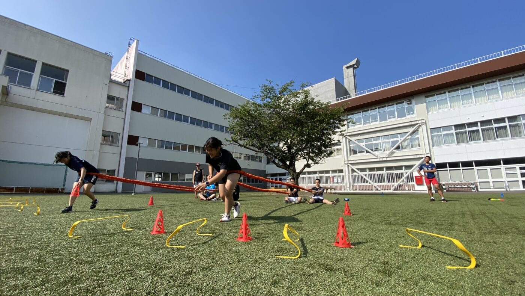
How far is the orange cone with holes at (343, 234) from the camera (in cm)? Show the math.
Edge pixels: (339, 217), (350, 247)
True size ≈ 38.1 cm
Size in pixels = sqrt((350 - 339)^2 + (247 - 217)^2) = 32 px
Focal length ≈ 210 px
Distance = focal length * true size / size in pixels = 210 * 38.1 / 32 = 250.0 cm
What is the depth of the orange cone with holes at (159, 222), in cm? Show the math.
Edge pixels: (159, 210), (162, 233)
True size ≈ 35.0 cm
Size in pixels = sqrt((162 - 159)^2 + (233 - 210)^2) = 23 px
Distance = focal length * true size / size in pixels = 210 * 35.0 / 23 = 319.6 cm
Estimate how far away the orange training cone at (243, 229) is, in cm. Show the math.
Edge pixels: (246, 213), (238, 241)
True size ≈ 36.8 cm
Size in pixels = sqrt((246 - 238)^2 + (241 - 213)^2) = 29 px
Distance = focal length * true size / size in pixels = 210 * 36.8 / 29 = 266.5 cm
